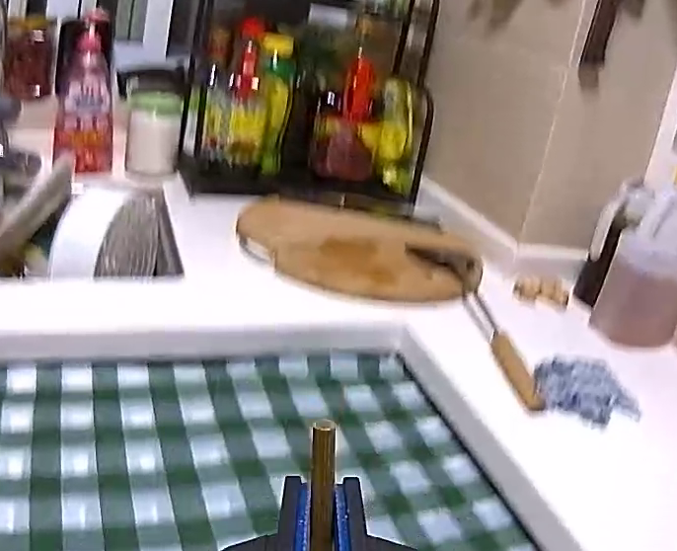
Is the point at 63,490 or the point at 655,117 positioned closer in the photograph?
the point at 63,490

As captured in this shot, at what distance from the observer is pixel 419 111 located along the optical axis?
3.361 ft

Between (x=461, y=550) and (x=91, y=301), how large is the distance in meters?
0.436

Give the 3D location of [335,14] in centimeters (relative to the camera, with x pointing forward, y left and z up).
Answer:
(104.7, 0.4, 48.2)

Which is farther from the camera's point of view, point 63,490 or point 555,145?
point 555,145

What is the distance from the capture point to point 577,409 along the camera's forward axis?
56.5 cm

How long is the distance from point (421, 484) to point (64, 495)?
1.001ft

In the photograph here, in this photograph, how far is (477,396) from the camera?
0.565m

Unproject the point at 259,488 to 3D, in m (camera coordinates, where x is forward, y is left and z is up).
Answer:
(0.470, 0.065, -0.172)

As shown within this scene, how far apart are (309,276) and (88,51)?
56.0 cm

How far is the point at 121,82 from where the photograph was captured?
1030mm

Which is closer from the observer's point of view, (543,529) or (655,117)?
(543,529)

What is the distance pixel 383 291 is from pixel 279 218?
0.230 meters

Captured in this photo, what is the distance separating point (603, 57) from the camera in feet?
2.417

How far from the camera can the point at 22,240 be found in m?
0.711

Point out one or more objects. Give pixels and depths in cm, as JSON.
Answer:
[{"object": "green checked tablecloth", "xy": [144, 471], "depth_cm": 46.1}]

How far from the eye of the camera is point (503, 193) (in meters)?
0.872

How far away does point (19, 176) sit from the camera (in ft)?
2.711
